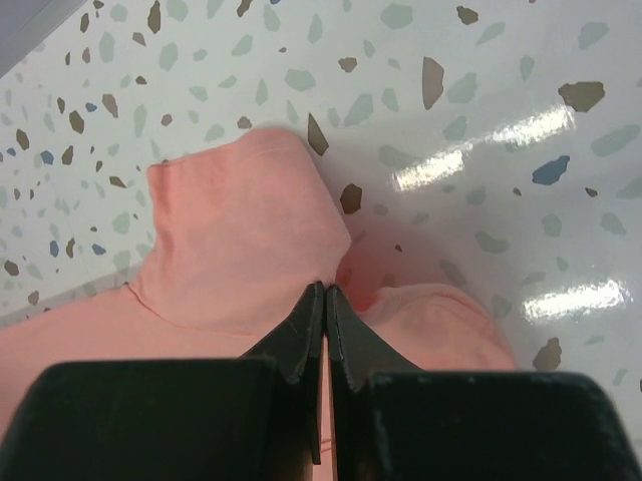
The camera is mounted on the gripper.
Estimate the camera's range to the surface at (372, 171). Report lengths in centimetres.
23.8
From the camera, how far is the surface at (267, 207) in centimetres?
24.9
how far away is the surface at (171, 198) from the camera in this shot
Report lengths in centimetres.
29.1
How far is the surface at (460, 186) from where the picture was taken in centimetres?
22.1
What is the depth value of the surface at (284, 150) in centimetres?
24.8
Checking: how far is the surface at (313, 176) from my camera right now in centimetres?
24.0
